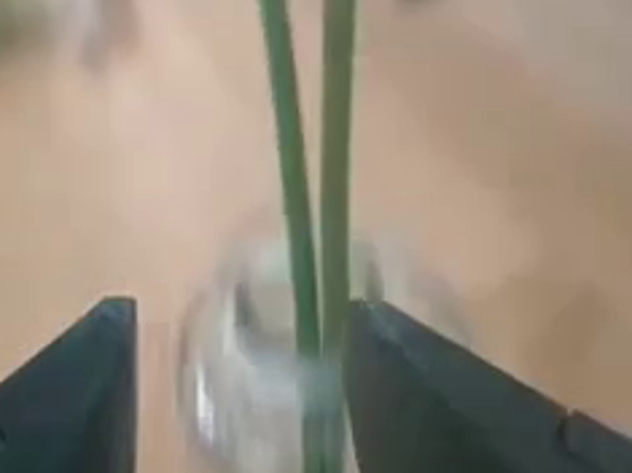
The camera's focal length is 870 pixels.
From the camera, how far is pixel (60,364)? Around 0.080m.
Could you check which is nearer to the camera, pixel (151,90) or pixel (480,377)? Pixel (480,377).
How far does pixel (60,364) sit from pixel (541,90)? Around 0.268m.
